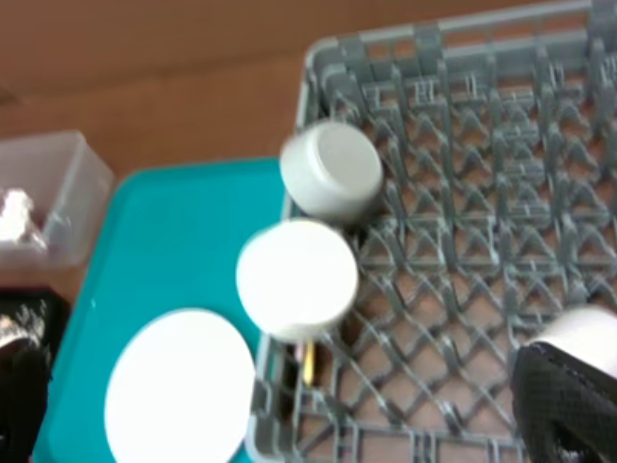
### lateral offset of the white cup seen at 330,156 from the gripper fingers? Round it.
right by 0.05 m

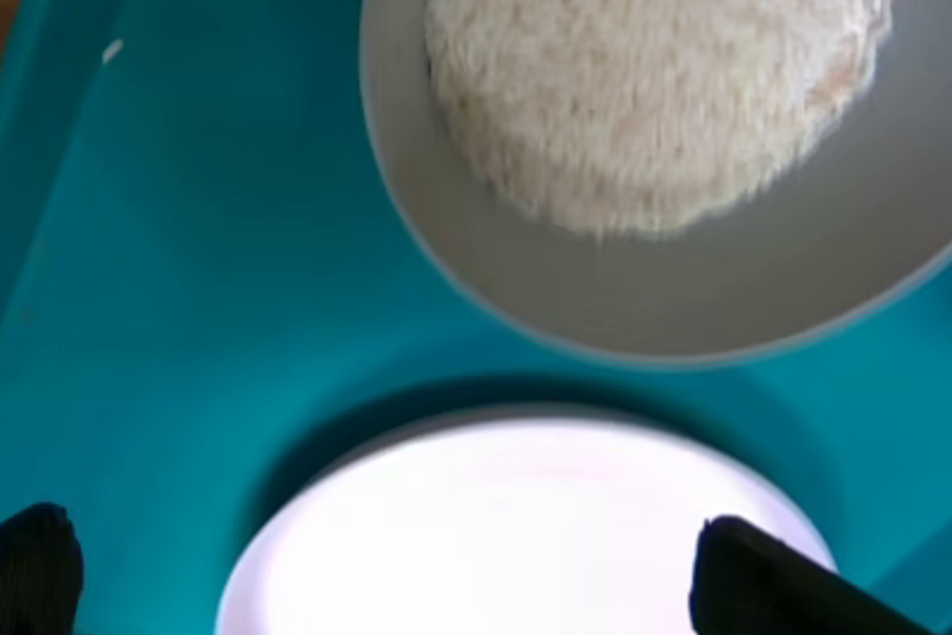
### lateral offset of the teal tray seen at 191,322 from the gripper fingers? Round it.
left by 0.05 m

